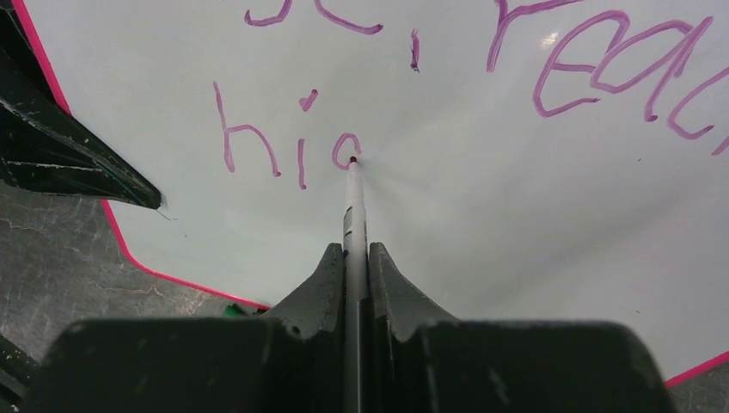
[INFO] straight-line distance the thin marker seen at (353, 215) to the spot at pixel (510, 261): 11 cm.
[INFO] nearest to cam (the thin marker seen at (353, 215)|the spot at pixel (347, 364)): The spot at pixel (347, 364).
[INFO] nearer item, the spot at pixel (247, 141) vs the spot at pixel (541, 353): The spot at pixel (541, 353).
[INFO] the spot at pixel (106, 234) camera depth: 33 cm.
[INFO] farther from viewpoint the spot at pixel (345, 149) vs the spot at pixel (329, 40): The spot at pixel (345, 149).
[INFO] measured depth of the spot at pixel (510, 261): 21 cm.
